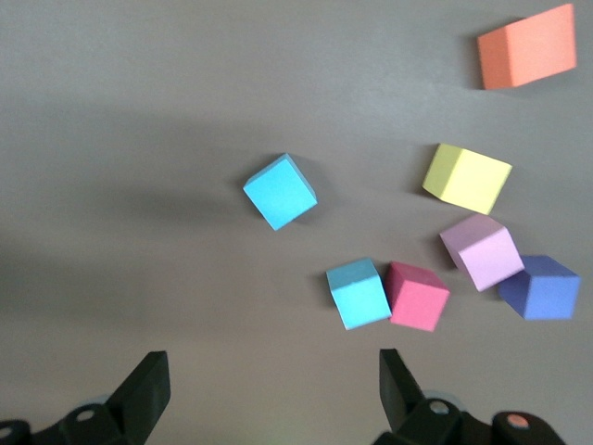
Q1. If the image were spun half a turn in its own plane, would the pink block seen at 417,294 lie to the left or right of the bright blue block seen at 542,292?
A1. right

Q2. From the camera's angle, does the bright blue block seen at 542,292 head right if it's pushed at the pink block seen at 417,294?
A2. no

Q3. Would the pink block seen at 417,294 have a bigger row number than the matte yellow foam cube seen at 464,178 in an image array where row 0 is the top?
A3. yes

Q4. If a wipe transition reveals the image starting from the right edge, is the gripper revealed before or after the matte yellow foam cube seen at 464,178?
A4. after

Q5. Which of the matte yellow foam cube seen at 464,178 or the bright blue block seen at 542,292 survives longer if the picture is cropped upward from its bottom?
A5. the matte yellow foam cube

